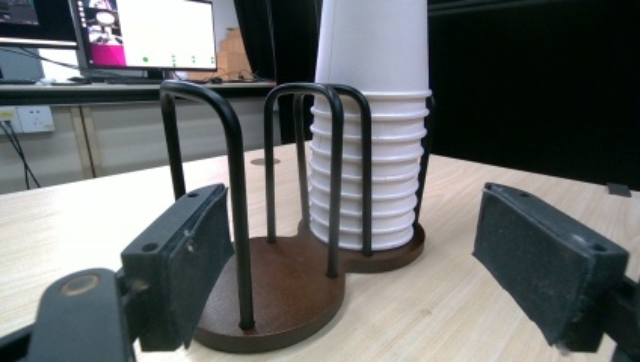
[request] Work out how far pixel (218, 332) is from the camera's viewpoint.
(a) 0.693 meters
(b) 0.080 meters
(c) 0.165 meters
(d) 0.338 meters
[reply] (c) 0.165 meters
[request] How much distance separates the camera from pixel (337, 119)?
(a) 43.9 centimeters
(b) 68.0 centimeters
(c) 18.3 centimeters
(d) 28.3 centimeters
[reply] (c) 18.3 centimeters
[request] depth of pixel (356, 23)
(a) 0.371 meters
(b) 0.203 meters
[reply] (b) 0.203 meters
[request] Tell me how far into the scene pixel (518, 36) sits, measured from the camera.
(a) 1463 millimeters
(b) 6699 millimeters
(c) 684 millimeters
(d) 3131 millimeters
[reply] (c) 684 millimeters
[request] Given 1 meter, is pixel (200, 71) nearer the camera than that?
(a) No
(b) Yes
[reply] (a) No
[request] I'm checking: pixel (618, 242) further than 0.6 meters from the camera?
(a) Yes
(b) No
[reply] (b) No
